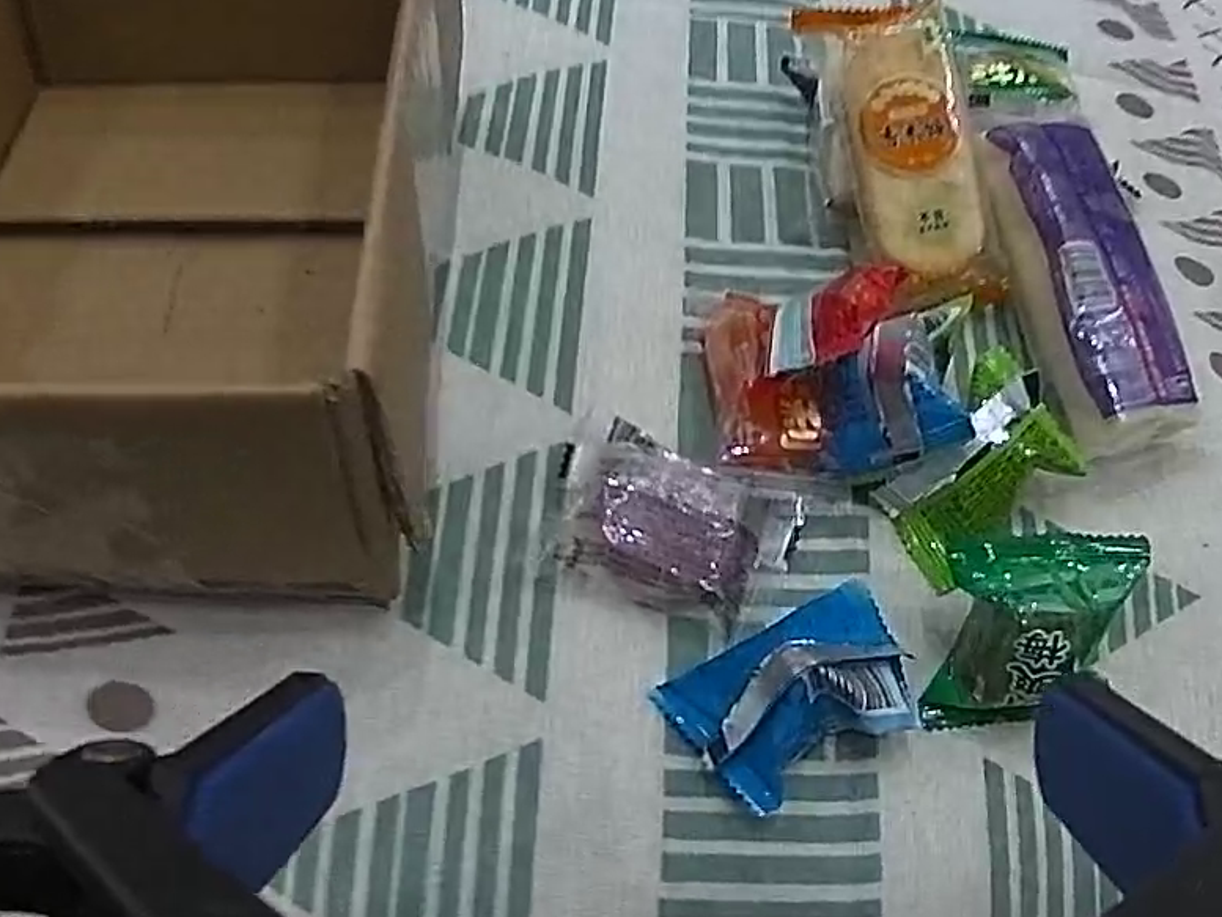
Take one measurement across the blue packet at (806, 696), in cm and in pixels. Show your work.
Actual size ≈ 5.3 cm
Endpoints: (702, 756), (897, 644)
Size in the image = √((897 - 702)² + (756 - 644)²) = 225 px
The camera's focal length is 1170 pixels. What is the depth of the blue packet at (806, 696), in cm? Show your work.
Distance from the camera = focal length × actual size / size in the image = 1170 × 5.3 / 225 = 27.6 cm
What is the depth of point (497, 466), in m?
0.31
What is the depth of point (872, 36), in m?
0.34
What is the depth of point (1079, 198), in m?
0.34
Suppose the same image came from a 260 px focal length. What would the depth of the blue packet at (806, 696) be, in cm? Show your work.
Distance from the camera = focal length × actual size / size in the image = 260 × 5.3 / 225 = 6.1 cm
